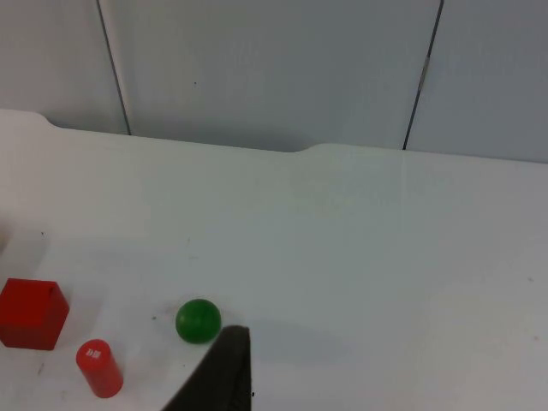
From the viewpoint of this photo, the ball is 504 mm away.
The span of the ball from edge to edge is 44 mm.
